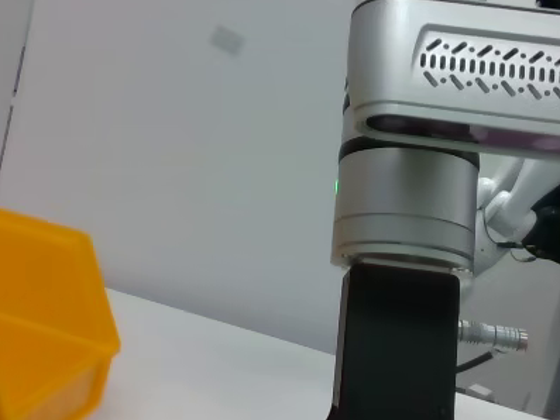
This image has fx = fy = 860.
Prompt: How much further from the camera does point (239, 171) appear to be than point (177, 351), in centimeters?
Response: 12.8 cm

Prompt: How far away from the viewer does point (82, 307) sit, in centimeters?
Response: 50.1 cm

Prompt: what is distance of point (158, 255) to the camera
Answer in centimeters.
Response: 84.9 cm

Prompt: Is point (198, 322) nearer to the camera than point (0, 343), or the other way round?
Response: point (0, 343)

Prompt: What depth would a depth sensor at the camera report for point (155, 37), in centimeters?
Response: 82.9 cm

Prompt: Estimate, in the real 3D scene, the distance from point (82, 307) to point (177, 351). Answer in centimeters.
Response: 21.7 cm

